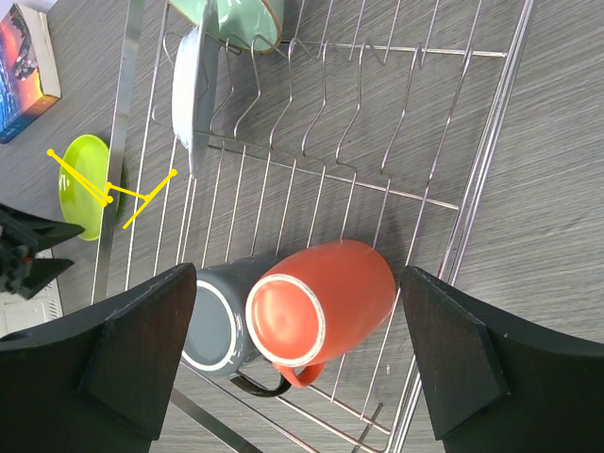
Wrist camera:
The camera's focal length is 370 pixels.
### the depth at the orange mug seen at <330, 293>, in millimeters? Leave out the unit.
221

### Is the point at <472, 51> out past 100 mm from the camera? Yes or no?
Yes.

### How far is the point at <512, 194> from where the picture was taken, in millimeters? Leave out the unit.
271

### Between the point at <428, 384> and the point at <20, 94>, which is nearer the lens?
point at <428, 384>

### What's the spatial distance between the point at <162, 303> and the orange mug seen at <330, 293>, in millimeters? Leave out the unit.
125

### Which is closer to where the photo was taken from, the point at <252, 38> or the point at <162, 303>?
point at <162, 303>

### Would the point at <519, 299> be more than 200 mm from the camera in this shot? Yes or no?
Yes.

